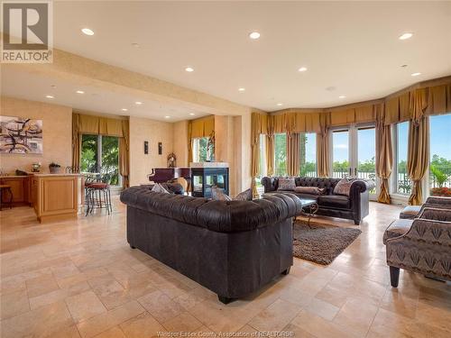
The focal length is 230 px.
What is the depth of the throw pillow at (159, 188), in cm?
298.2
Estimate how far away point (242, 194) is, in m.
2.380
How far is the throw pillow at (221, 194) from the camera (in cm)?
236.6
